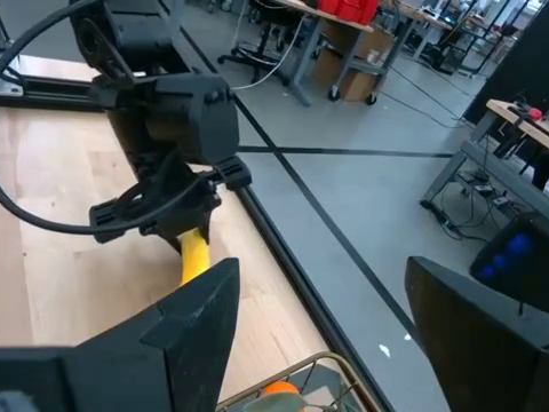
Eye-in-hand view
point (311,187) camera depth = 2.31 metres
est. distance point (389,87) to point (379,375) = 3.87 metres
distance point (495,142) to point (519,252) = 0.88 metres
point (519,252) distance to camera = 2.03 metres
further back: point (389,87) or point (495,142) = point (389,87)
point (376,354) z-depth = 1.53 metres
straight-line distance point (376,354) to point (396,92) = 3.75 metres
